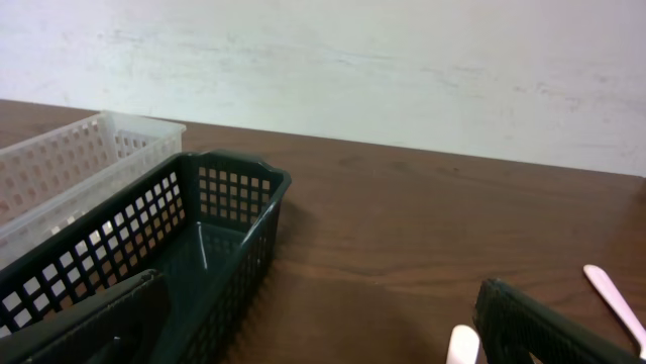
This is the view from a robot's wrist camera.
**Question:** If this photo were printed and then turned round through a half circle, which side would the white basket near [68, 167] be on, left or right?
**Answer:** Right

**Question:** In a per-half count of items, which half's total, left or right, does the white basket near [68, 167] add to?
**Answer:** Left

